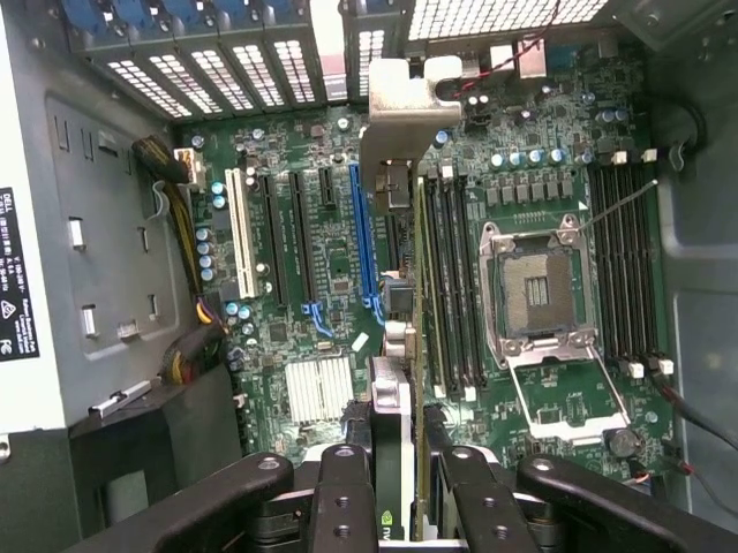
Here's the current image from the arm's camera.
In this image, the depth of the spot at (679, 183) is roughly 303 mm.
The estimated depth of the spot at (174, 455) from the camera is 210 mm.
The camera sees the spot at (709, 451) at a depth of 301 mm.
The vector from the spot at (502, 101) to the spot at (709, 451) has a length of 276 mm.
